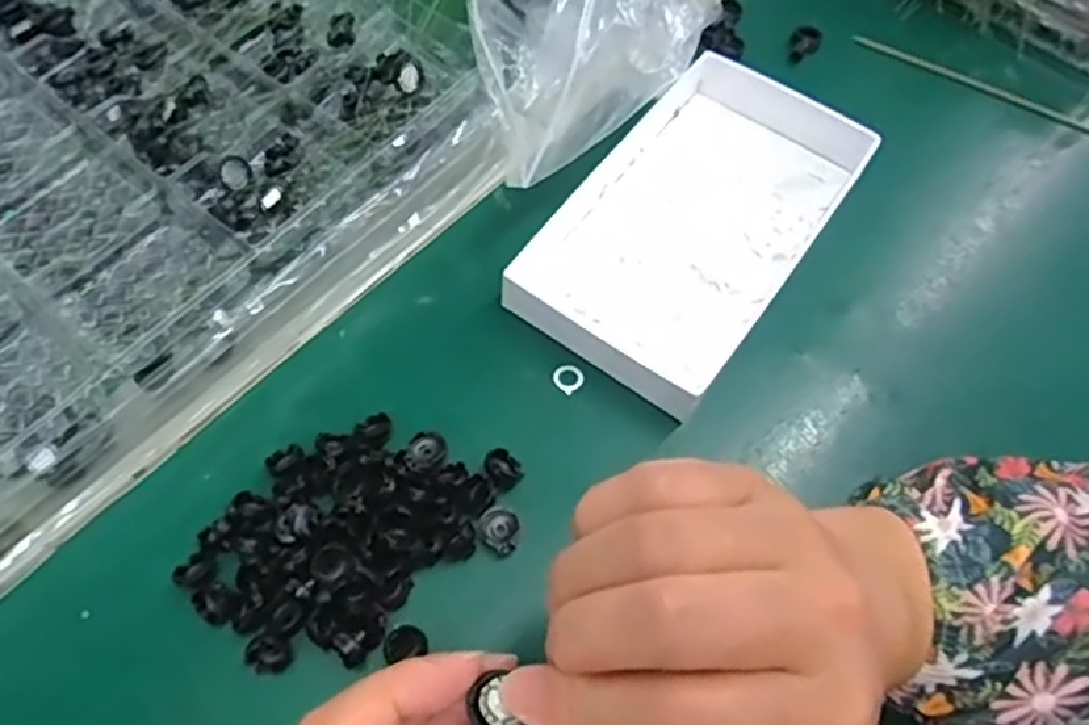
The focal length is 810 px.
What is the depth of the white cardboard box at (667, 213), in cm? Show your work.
Edge pixels: (785, 84), (584, 359)
Real size ≈ 16.0 cm
Size in pixels = √((785 - 584)² + (359 - 84)²) = 341 px
Distance = focal length · real size / size in pixels = 810 · 16.0 / 341 = 38.0 cm
